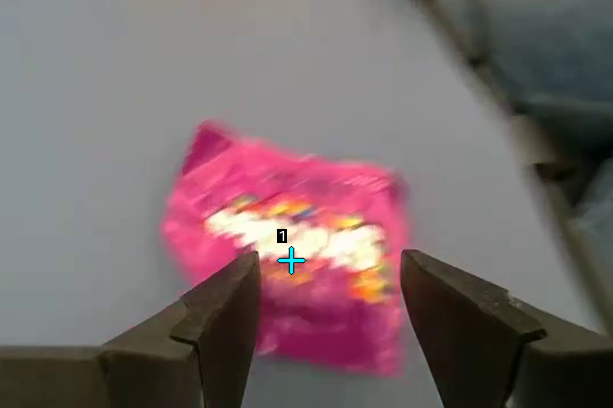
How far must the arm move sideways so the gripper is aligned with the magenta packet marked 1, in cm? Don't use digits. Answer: left by one centimetre
